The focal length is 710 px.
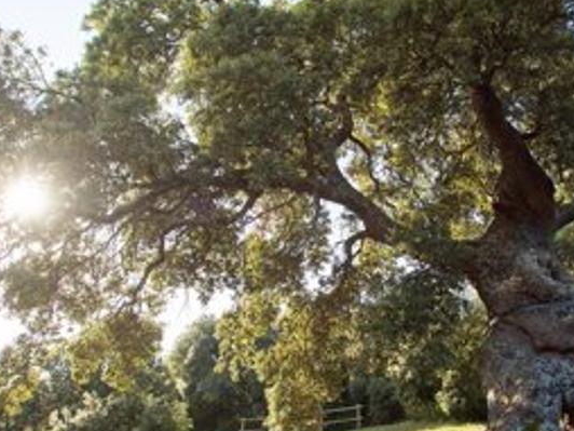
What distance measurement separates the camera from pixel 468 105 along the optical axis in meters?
17.6

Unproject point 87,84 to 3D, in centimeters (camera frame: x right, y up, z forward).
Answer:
(-392, 259, 1457)

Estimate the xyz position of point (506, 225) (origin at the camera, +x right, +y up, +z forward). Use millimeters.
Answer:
(5202, -229, 16402)

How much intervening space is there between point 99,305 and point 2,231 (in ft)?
14.3

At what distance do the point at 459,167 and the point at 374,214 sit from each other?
3.92 meters

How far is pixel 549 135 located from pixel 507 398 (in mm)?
6364

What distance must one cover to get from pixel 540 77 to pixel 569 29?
1.32m

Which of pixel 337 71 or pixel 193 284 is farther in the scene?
pixel 193 284

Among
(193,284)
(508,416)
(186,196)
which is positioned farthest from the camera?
(193,284)

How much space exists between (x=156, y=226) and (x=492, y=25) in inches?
338

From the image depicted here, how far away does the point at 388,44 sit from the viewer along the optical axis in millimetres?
14269

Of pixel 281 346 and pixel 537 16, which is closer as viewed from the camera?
pixel 537 16

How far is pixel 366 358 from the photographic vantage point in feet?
55.6

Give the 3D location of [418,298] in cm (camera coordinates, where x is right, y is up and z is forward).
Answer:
(272, -173, 1452)

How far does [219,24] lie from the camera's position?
14.5m

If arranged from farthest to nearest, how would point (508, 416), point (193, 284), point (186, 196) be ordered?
point (193, 284) → point (186, 196) → point (508, 416)

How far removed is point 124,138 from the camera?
13430mm

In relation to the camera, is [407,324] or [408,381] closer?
[407,324]

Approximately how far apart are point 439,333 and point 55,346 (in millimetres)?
9304

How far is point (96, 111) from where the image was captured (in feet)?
45.2

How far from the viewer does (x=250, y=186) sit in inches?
578

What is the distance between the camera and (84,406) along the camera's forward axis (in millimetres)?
35027

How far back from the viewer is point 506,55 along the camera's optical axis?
1454 cm
